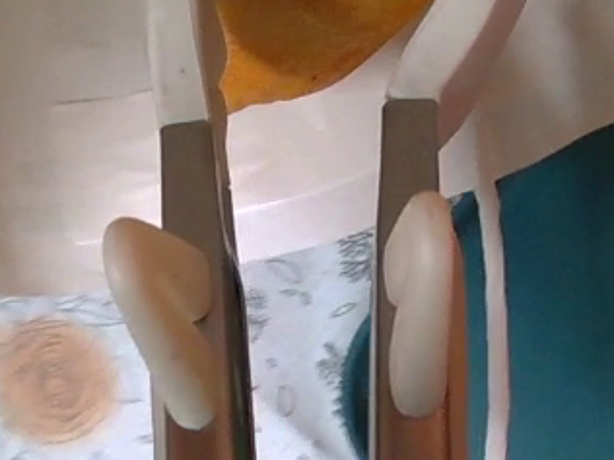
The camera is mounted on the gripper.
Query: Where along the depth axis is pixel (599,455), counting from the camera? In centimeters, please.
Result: I'd estimate 20.5 cm.
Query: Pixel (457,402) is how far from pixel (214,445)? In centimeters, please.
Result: Somewhere around 2.6 cm.
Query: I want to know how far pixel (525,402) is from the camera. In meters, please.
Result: Roughly 0.209 m from the viewpoint.
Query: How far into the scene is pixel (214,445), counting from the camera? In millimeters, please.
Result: About 78 mm from the camera.
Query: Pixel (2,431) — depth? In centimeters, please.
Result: The depth is 23.2 cm.
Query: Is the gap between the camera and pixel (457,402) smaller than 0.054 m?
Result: no
